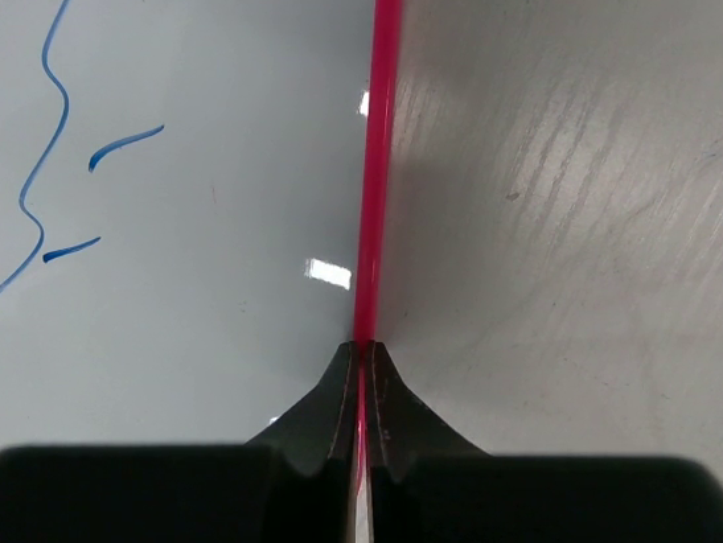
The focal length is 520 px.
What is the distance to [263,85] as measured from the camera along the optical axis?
13.3cm

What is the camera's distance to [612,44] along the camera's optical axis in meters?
0.119

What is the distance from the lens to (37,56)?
14.1 centimetres

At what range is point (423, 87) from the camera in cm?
12.8

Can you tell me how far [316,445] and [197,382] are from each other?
0.334ft

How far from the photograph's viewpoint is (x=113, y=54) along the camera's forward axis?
13.8 cm

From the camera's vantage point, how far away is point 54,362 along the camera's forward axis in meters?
0.175

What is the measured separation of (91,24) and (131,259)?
0.209 ft

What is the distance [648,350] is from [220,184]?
12.7cm

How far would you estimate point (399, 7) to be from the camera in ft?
0.404

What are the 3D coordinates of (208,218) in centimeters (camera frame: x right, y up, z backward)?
(-4.4, 1.5, -14.8)

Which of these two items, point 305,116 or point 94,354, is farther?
point 94,354

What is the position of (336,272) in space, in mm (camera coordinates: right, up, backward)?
(-7, 0, -147)

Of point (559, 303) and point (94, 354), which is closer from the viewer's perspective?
point (559, 303)

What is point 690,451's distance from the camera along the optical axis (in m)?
0.147

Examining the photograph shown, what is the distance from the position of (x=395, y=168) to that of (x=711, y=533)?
0.376 ft

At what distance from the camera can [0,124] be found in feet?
0.491

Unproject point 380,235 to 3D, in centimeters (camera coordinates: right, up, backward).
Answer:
(0.5, 1.0, -14.2)

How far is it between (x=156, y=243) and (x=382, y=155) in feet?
0.237

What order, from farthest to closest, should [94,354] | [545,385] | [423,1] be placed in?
[94,354] > [545,385] > [423,1]

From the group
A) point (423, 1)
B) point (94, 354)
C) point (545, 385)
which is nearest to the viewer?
point (423, 1)
